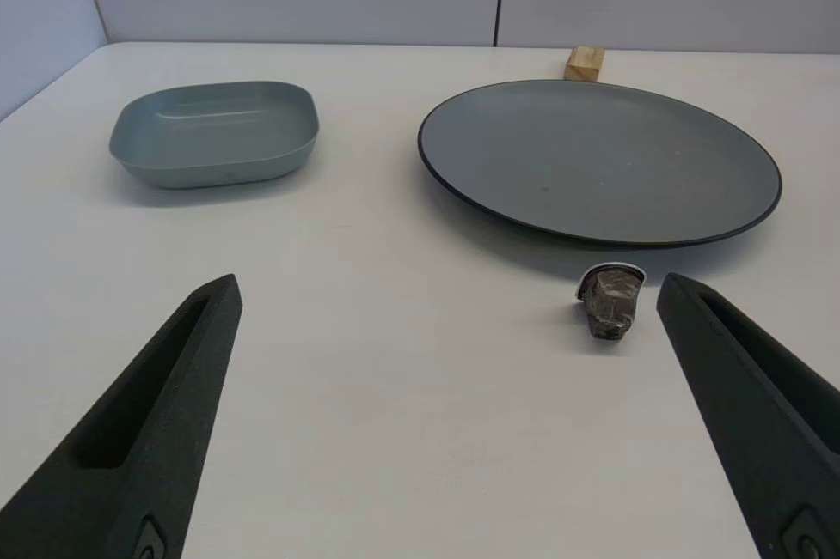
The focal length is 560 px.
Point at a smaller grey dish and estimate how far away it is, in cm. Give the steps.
Position in the image: (213, 134)
Opposite edges: (109, 144), (318, 124)
Size in pixels = √((318 - 109)² + (144 - 124)²) = 210 px
Actual size ≈ 13.6 cm
Distance from the camera = focal length · actual size / size in pixels = 560 · 13.6 / 210 = 36.3 cm
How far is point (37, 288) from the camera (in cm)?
27.8
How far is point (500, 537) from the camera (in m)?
0.188
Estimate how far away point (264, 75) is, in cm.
50.1
